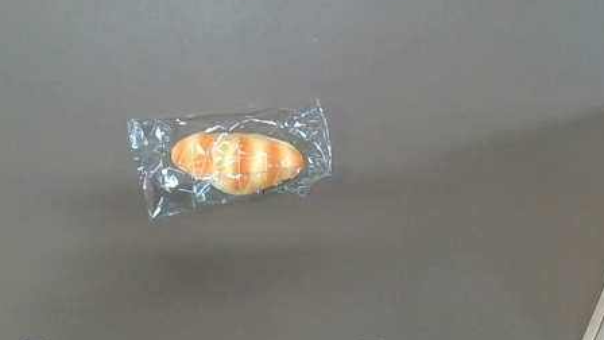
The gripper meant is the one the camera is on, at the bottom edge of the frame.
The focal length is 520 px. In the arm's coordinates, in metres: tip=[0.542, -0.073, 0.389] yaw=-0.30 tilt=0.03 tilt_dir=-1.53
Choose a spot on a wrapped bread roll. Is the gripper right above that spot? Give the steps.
Wrapped bread roll: at (237, 161)
Going straight down, the gripper lands at: (219, 141)
Error right in the picture ≈ 0.017 m
Error up in the picture ≈ -0.019 m
Picture right, in the arm's axes = (cos(yaw), sin(yaw)) = (cos(-0.30), sin(-0.30)) = (0.955, -0.296)
Picture up, in the arm's axes = (-sin(yaw), cos(yaw)) = (0.296, 0.955)
Move = error right × picture right + error up × picture up = 0.017 × (0.955, -0.296) + (-0.019) × (0.296, 0.955) = (0.011, -0.023) m
New position = tip + move = (0.542, -0.073) + (0.011, -0.023) = (0.553, -0.096) m
Distance to move = √(0.011² + (-0.023)²) = 0.025 m
Lined up (within 0.02 m)? 0.025 ≥ 0.02, so no
